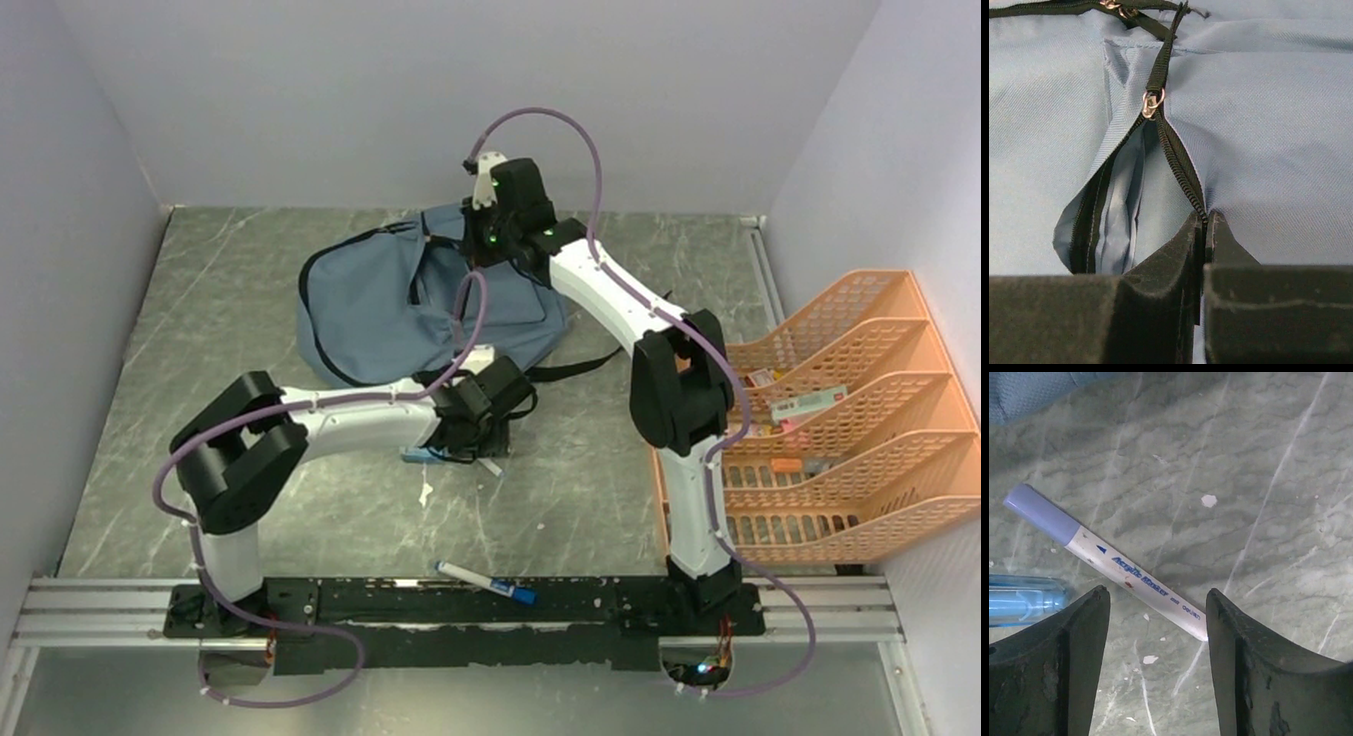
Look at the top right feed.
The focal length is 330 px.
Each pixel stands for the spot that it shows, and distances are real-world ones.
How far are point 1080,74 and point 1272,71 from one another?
134 mm

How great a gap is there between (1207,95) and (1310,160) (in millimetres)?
78

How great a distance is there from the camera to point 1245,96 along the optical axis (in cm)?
20.6

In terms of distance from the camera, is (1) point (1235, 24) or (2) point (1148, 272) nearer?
(2) point (1148, 272)

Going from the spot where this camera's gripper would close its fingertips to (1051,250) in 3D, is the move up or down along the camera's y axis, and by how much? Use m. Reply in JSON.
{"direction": "down", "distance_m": 0.032}

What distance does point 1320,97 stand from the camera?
197 millimetres

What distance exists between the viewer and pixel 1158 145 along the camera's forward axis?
0.737 ft

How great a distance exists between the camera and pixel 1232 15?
0.787 ft

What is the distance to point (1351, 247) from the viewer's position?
0.187 m

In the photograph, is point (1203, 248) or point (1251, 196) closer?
point (1203, 248)

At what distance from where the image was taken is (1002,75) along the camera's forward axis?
25.8 cm

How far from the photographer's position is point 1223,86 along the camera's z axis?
21.1 centimetres

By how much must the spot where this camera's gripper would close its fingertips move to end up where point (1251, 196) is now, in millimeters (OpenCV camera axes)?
(32, -9, 46)

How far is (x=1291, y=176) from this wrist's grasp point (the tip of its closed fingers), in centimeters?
7.4

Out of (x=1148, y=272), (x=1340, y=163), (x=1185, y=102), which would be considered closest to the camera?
(x=1148, y=272)

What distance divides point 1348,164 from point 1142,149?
0.441ft

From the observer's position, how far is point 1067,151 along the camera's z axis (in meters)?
0.250

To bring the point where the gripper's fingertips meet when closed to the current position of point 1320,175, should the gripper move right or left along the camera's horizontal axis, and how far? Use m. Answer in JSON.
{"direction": "right", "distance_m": 0.073}

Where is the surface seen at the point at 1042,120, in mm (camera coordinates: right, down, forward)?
(-91, -45, 254)

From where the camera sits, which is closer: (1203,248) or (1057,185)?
(1203,248)

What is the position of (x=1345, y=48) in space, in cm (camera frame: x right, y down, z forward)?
(11.9, -9.2, 20.8)

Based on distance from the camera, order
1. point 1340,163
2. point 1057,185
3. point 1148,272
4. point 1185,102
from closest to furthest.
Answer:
point 1148,272, point 1340,163, point 1185,102, point 1057,185

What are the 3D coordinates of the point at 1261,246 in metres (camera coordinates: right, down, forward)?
(0.055, 0.039, 0.193)

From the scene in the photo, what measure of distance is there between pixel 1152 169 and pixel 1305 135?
0.103 m

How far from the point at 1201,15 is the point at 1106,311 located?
0.820ft

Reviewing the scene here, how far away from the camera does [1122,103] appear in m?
0.224
